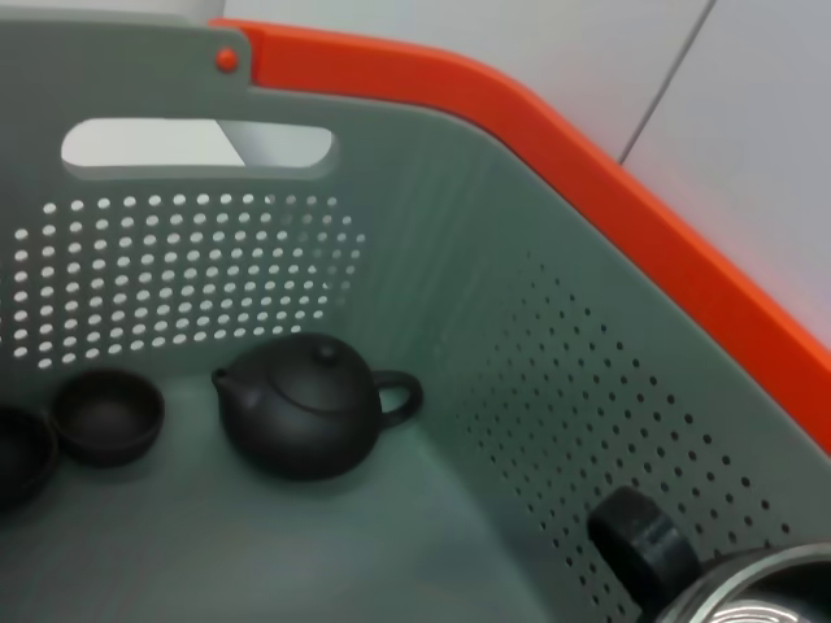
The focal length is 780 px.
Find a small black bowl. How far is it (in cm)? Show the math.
Position in the image: (108, 412)
Opposite edges: (107, 370), (107, 466)
Size in pixels = 466 − 370 = 96 px
Actual size ≈ 4.5 cm
Distance from the camera = focal length × actual size / size in pixels = 780 × 4.5 / 96 = 36.6 cm
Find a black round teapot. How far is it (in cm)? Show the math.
Position in the image: (301, 412)
Opposite edges: (287, 337), (353, 468)
Size in pixels = √((353 − 287)² + (468 − 337)²) = 147 px
Actual size ≈ 7.2 cm
Distance from the camera = focal length × actual size / size in pixels = 780 × 7.2 / 147 = 38.2 cm
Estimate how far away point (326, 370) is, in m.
0.372
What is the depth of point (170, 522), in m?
0.348
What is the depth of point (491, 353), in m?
0.382
